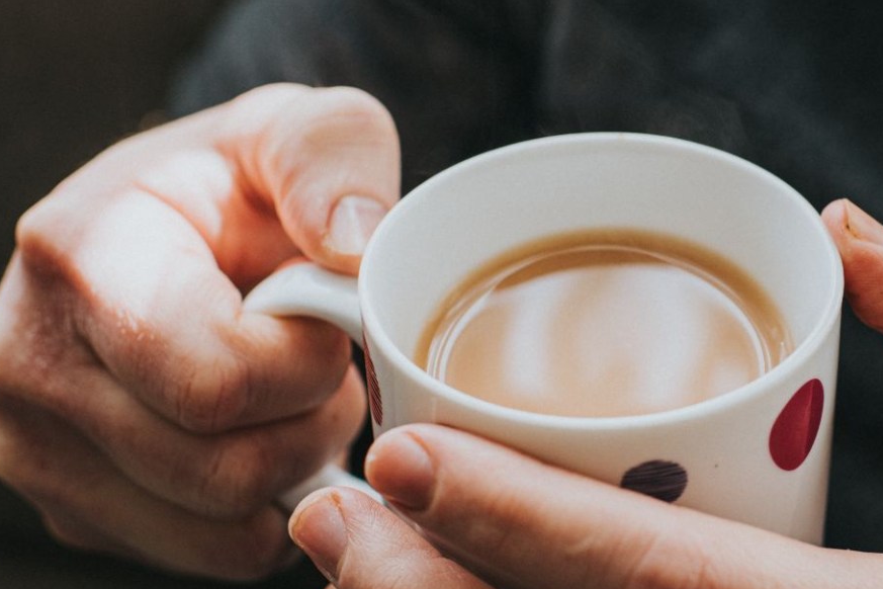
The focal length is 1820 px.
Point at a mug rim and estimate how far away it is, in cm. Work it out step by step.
Location: (603, 420)
Edges: (358, 296), (840, 288)
Apparent size = √((840 - 358)² + (296 - 288)²) = 482 px
True size ≈ 7.8 cm
Distance from the camera = focal length · true size / apparent size = 1820 · 7.8 / 482 = 29.5 cm
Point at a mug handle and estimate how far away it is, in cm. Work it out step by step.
Location: (327, 310)
Edges: (305, 265), (327, 487)
Apparent size = √((327 - 305)² + (487 - 265)²) = 223 px
True size ≈ 4.1 cm
Distance from the camera = focal length · true size / apparent size = 1820 · 4.1 / 223 = 33.5 cm
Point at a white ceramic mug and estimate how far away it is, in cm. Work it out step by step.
Location: (607, 191)
Edges: (269, 278), (834, 377)
Apparent size = √((834 - 269)² + (377 - 278)²) = 574 px
True size ≈ 10.3 cm
Distance from the camera = focal length · true size / apparent size = 1820 · 10.3 / 574 = 32.7 cm
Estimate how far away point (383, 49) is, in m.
0.513
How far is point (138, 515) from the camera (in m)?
0.425
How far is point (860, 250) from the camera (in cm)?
31.3
